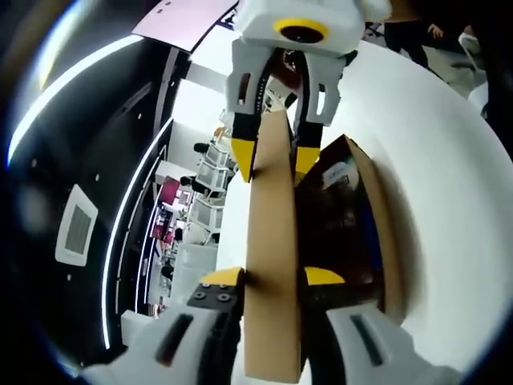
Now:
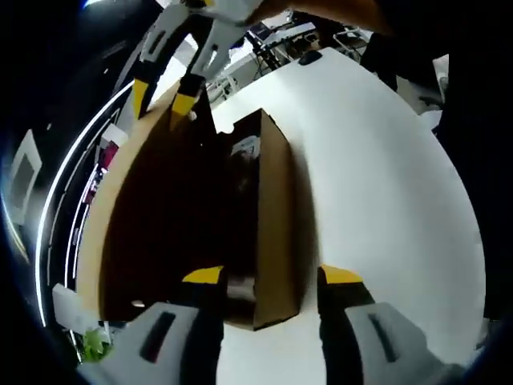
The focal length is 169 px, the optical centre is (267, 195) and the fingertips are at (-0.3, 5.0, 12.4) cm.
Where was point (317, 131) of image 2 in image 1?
[394, 140]
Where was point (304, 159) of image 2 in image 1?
[390, 172]
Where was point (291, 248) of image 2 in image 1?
[397, 261]
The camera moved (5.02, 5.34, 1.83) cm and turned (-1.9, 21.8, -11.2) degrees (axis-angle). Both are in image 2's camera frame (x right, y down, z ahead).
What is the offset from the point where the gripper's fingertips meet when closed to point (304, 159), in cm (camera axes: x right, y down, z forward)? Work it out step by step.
Same point in image 1: (390, 172)
Lens distortion: too large to triangulate
Depth by eye ~ 27.4 cm
Right of the camera ~ 6.1 cm
Down from the camera ~ -6.0 cm
Offset = (right, down, depth) - fingertips = (6.1, -6.0, 27.4) - (-0.3, 5.0, 12.4) = (6.4, -11.0, 15.0) cm
Between the fingers? no
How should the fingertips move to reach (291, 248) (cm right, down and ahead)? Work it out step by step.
Same point in image 1: (397, 261)
Lens distortion: too large to triangulate
Depth by eye ~ 20.0 cm
Right of the camera ~ 2.9 cm
Down from the camera ~ 6.5 cm
Offset = (right, down, depth) - fingertips = (2.9, 6.5, 20.0) - (-0.3, 5.0, 12.4) = (3.2, 1.5, 7.6) cm
Between the fingers? no
